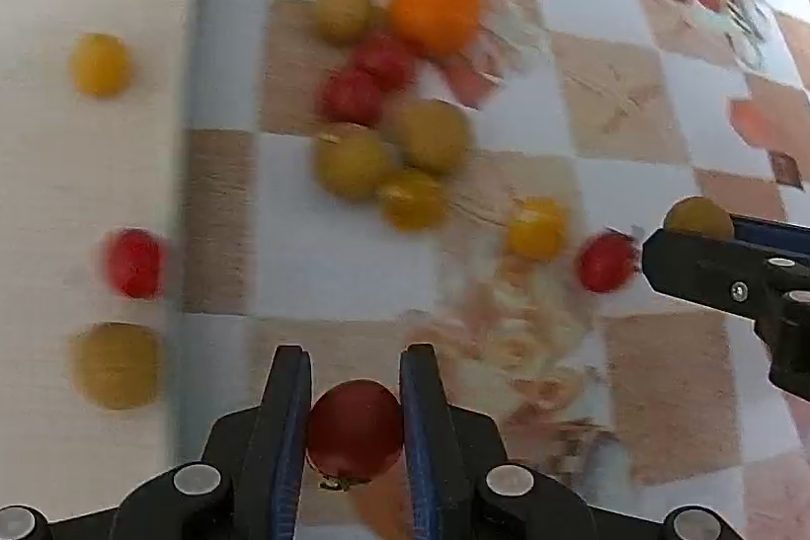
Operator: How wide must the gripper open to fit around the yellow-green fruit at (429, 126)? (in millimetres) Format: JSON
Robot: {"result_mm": 27}
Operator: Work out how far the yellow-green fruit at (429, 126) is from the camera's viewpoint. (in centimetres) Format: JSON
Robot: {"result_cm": 20.5}
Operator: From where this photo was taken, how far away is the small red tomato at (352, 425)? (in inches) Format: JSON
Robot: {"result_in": 4.4}
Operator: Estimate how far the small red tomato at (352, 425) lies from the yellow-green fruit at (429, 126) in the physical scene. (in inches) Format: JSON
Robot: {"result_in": 4.7}
